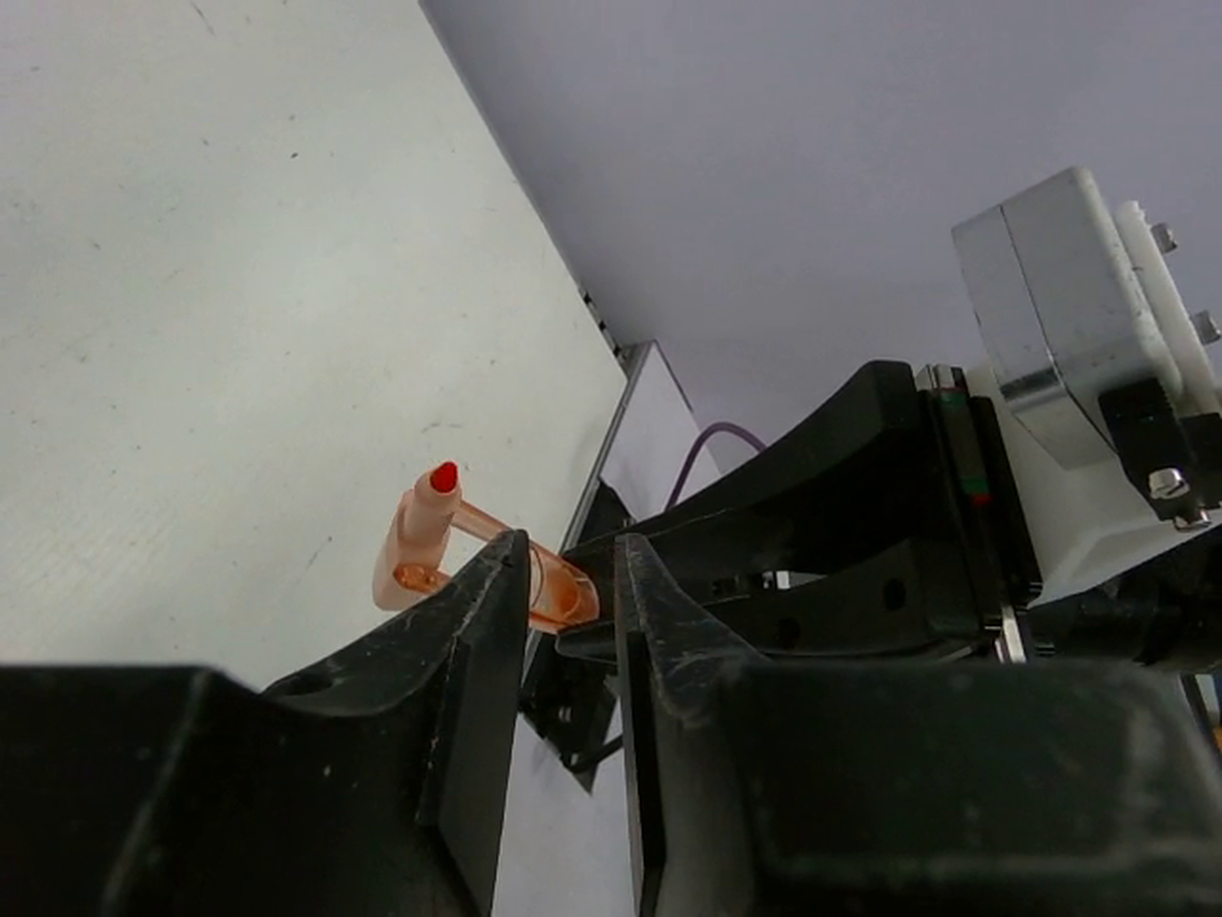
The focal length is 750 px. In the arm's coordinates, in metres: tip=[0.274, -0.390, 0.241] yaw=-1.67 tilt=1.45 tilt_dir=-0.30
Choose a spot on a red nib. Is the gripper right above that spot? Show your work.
Red nib: at (440, 482)
Going straight down, the gripper lands at: (34, 658)
Error right in the image ~ 0.004 m
Error up in the image ~ 0.027 m
Image right, in the arm's axes = (cos(yaw), sin(yaw)) = (cos(-1.67), sin(-1.67)) = (-0.099, -0.995)
Image up, in the arm's axes = (-sin(yaw), cos(yaw)) = (0.995, -0.099)
Move = error right * image right + error up * image up = 0.004 * (-0.099, -0.995) + 0.027 * (0.995, -0.099) = (0.026, -0.007) m
Target = tip + move = (0.274, -0.390) + (0.026, -0.007) = (0.300, -0.397) m
Length of the move = sqrt(0.026**2 + (-0.007)**2) = 0.027 m
Lined up (within 0.02 m)? 0.027 >= 0.02, so no
